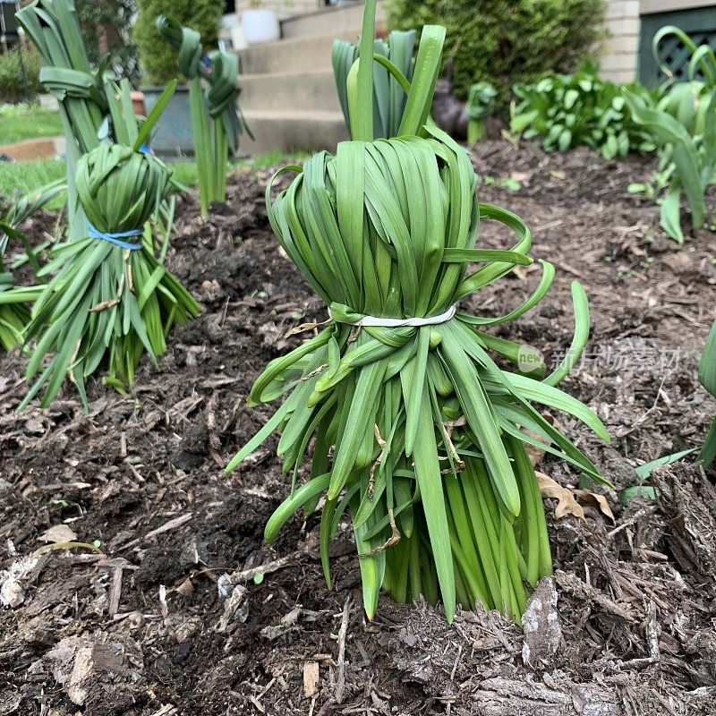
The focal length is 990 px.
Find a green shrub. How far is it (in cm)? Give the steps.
Position in the image: (580, 115)
Edges: (517, 102), (648, 132)
Span in the image = sqrt((648 - 517)^2 + (132 - 102)^2) = 134 px
Physical span ≈ 36.3 cm
Distance from the camera = focal length * physical span / span in the image = 990 * 36.3 / 134 = 268.2 cm
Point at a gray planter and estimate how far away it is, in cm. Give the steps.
Position in the image: (172, 123)
Edges: (162, 87), (178, 156)
Span in the image = sqrt((178 - 162)^2 + (156 - 87)^2) = 71 px
Physical span ≈ 23.1 cm
Distance from the camera = focal length * physical span / span in the image = 990 * 23.1 / 71 = 322.1 cm
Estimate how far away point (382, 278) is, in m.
1.23
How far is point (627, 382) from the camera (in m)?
1.66
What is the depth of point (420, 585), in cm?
132.0
